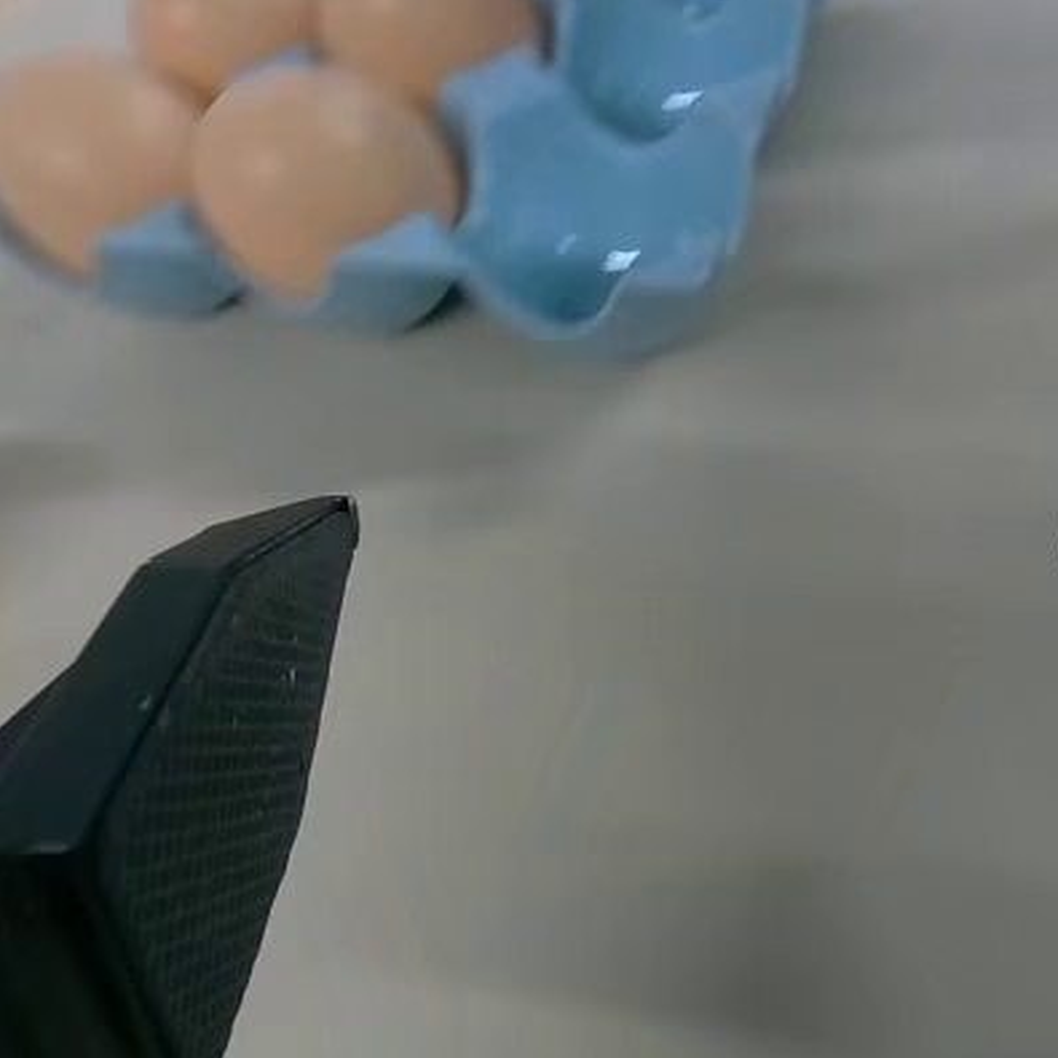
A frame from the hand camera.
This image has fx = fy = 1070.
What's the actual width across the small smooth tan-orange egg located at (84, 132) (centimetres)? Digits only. 3.7
